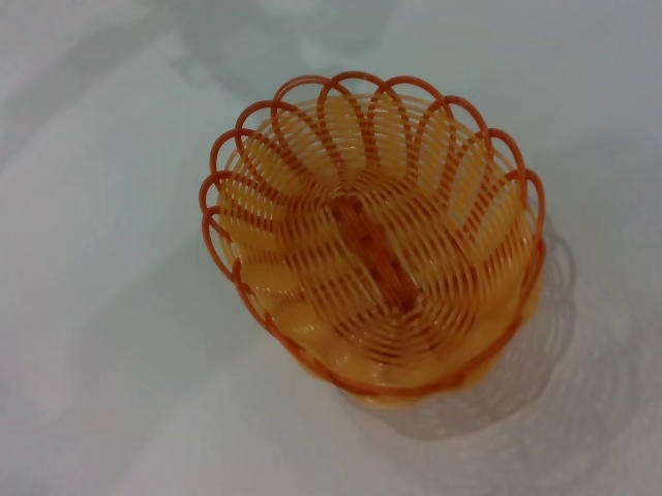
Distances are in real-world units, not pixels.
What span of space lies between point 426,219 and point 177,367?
14.4 centimetres

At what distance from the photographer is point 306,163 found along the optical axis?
0.335 metres

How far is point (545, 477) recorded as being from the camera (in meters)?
0.247

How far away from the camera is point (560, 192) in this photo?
33.7 cm

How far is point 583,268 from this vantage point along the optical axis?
11.96 inches

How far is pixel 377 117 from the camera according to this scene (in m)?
0.329

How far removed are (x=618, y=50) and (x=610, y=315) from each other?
0.201m

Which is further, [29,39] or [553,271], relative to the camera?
[29,39]

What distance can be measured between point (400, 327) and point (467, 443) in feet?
0.181

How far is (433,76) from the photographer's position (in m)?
0.419

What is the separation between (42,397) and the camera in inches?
12.60

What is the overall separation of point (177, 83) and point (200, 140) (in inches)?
2.94

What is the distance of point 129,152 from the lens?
43.3cm

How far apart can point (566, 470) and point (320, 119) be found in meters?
0.204

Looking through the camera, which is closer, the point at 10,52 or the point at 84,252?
the point at 84,252

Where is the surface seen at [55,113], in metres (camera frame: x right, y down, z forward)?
(-0.215, -0.104, 0.481)

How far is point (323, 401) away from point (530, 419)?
0.295 feet

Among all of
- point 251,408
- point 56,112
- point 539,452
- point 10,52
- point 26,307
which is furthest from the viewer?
point 10,52

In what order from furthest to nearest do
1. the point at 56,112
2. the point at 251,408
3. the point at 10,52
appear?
the point at 10,52, the point at 56,112, the point at 251,408

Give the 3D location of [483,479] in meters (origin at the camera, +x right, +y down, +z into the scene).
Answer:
(0.058, 0.092, 0.251)

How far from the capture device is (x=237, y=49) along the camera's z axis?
1.598 feet

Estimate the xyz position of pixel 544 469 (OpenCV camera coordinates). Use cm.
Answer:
(8.1, 8.7, 24.9)

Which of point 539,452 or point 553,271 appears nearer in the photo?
point 539,452
